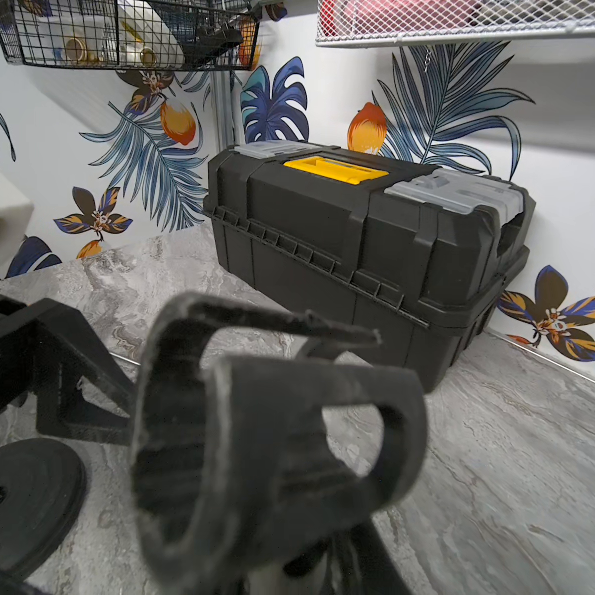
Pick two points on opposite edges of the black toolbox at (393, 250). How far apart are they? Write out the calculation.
True size ≈ 40.8 cm
Endpoints: (209, 161), (496, 300)
Size in pixels = √((496 - 209)² + (300 - 161)²) = 319 px
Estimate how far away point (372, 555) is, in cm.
6.4
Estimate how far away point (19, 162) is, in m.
0.57
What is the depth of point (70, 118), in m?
0.59
